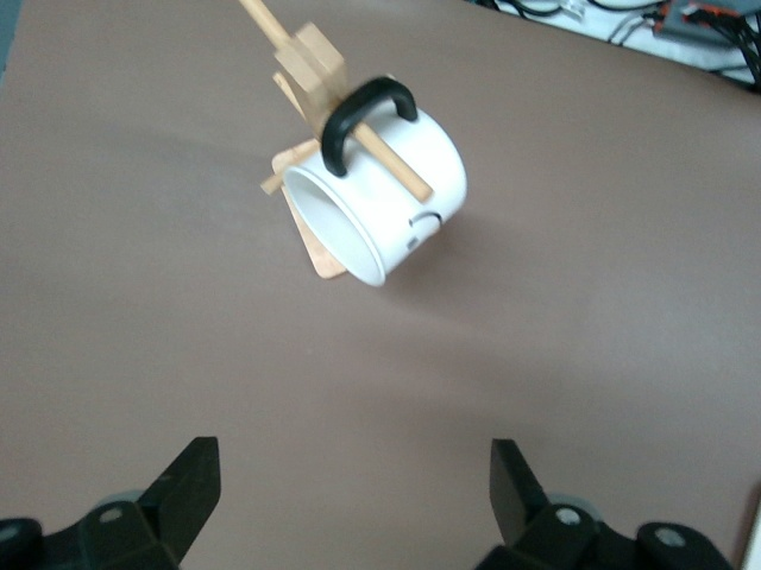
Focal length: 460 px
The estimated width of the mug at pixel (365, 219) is 12 cm.
